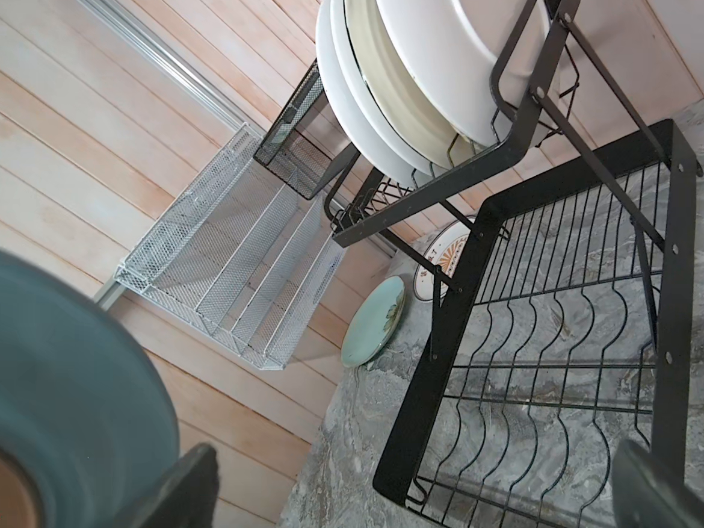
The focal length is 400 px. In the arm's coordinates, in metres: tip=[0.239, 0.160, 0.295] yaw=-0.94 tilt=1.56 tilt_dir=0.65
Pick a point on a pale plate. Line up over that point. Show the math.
Pale plate: pixel (366, 139)
Going straight down, the gripper lands: below the image
Offset right in the image ≈ -0.019 m
Offset up in the image ≈ 0.245 m
Image right, in the arm's axes = (cos(yaw), sin(yaw)) = (cos(-0.94), sin(-0.94)) = (0.590, -0.808)
Image up, in the arm's axes = (-sin(yaw), cos(yaw)) = (0.808, 0.590)
Move = offset right * image right + offset up * image up = -0.019 * (0.590, -0.808) + 0.245 * (0.808, 0.590) = (0.187, 0.160) m
Goal = tip + move = (0.239, 0.160) + (0.187, 0.160) = (0.426, 0.320) m
Length of the move = sqrt(0.187^2 + 0.160^2) = 0.246 m
Lined up before the move (within 0.02 m)? 0.246 >= 0.02, so no
